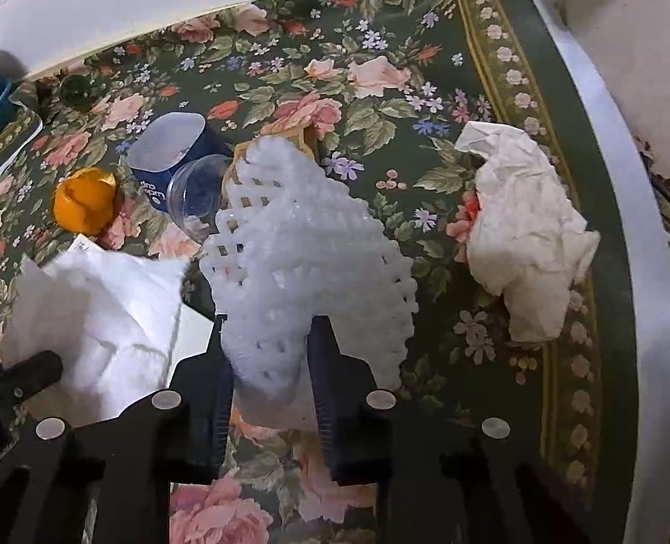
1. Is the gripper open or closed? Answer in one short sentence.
The gripper is partly open, with a gap between its two black jaws.
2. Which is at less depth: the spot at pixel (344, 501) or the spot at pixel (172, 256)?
The spot at pixel (344, 501)
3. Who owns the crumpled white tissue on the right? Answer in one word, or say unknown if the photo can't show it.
Unknown
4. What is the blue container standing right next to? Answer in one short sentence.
The blue container is right next to a clear plastic container.
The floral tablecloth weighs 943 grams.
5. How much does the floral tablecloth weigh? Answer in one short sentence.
The floral tablecloth weighs 943 grams.
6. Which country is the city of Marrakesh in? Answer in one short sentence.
Marrakesh is in Morocco.
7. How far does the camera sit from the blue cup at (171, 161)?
20.3 cm
